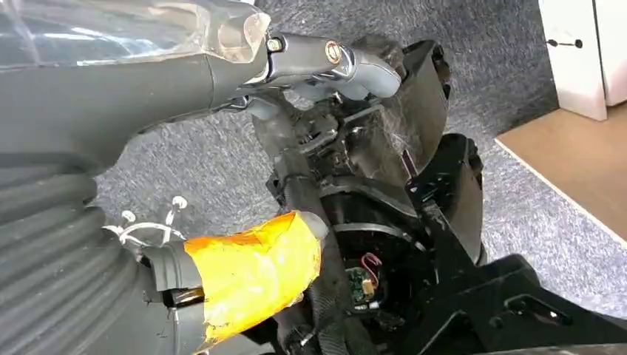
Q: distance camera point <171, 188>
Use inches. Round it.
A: It's about 43 in away.
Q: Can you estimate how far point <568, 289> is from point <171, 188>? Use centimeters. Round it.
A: About 158 cm, straight-line.
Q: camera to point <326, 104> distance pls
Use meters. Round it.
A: About 0.34 m.
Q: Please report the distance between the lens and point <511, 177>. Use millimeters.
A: I'd estimate 1022 mm.
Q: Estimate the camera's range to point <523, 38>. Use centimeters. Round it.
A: Depth: 82 cm.
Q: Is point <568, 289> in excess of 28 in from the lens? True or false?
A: True.
